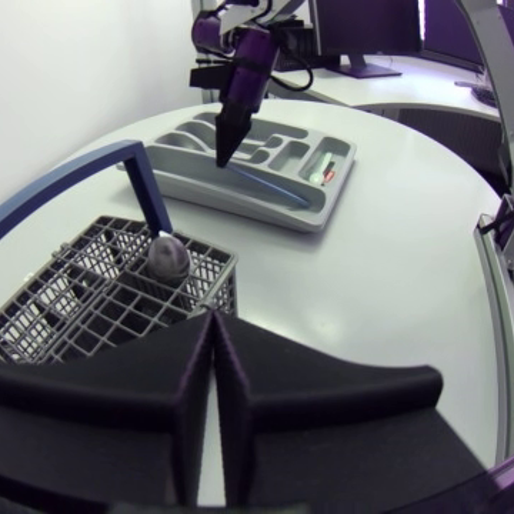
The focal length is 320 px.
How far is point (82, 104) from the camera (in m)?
0.77
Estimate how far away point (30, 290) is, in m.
0.24
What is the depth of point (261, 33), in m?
0.35
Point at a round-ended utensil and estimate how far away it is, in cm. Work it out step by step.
Location: (166, 257)
Endpoints: (148, 246), (189, 273)
Size in pixels = sqrt((189 - 148)^2 + (273 - 246)^2) = 49 px
Real size: about 3.4 cm
Depth = focal length * real size / size in pixels = 320 * 3.4 / 49 = 22.2 cm
